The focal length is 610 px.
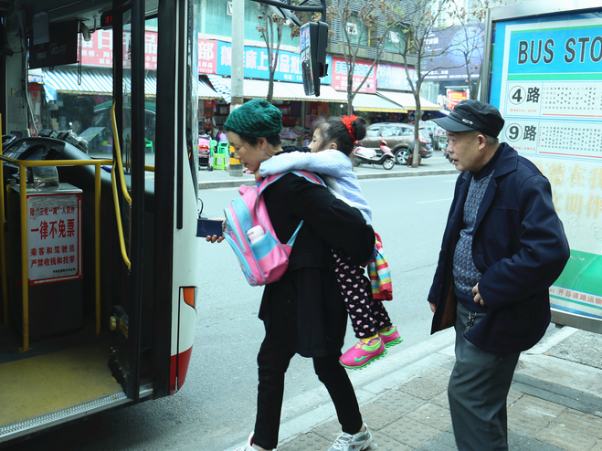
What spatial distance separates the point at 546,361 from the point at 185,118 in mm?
3255

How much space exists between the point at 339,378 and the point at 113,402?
118 cm

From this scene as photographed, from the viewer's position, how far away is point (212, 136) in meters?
22.6

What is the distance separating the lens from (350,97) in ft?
72.7

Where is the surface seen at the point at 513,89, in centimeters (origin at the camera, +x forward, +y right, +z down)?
(408, 143, -91)

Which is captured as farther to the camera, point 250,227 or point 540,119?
point 540,119

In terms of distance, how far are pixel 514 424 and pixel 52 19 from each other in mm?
4276

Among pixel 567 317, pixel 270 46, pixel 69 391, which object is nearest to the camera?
pixel 69 391

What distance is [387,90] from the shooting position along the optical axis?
33706 millimetres

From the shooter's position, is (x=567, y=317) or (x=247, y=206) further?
(x=567, y=317)

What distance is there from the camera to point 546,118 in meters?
3.94

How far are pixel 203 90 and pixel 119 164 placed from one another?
2032 cm

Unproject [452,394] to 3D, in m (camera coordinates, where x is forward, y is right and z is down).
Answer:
(2.81, 0.69, 0.77)

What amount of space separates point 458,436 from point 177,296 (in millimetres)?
1571

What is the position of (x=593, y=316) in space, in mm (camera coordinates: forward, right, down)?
(3877, 1842, 572)

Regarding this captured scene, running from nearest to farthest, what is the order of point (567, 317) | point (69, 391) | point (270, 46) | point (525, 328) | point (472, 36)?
point (525, 328) < point (69, 391) < point (567, 317) < point (270, 46) < point (472, 36)

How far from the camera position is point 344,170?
9.11ft

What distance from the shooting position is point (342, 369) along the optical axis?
303 centimetres

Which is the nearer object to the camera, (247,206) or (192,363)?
(247,206)

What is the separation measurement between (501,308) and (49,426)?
2157 millimetres

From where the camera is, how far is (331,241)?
2.67 m

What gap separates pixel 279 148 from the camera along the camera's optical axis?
2840 mm

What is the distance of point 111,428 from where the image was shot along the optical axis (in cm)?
363
